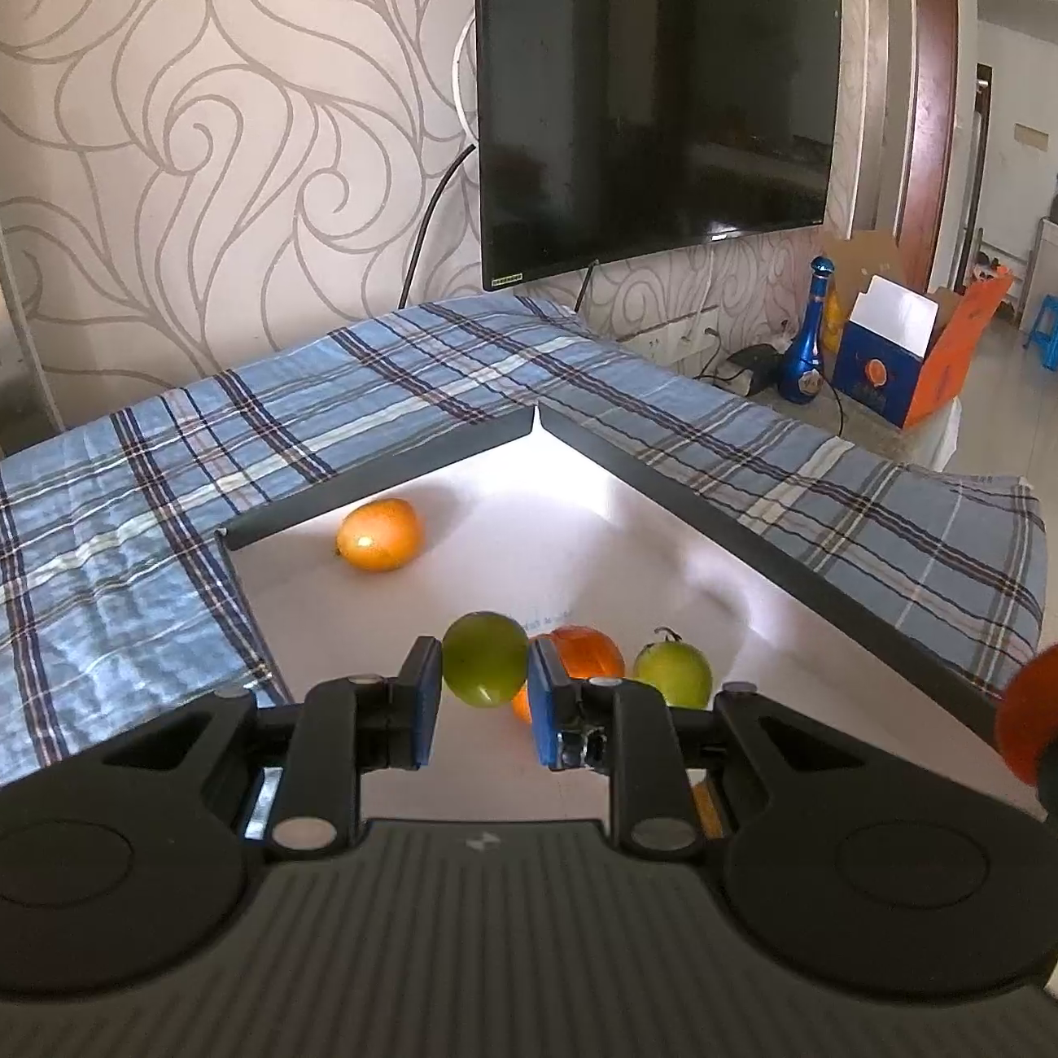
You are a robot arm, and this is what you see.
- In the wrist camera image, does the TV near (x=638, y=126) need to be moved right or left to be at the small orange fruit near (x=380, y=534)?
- left
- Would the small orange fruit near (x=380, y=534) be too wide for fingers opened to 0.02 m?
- yes
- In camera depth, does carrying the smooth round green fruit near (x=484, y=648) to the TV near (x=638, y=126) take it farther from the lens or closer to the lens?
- farther
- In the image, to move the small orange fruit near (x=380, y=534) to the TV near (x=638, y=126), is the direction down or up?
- up
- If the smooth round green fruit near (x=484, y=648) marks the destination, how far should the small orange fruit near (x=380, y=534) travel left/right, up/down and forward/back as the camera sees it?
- 0.045 m to the right, 0.025 m down and 0.105 m back
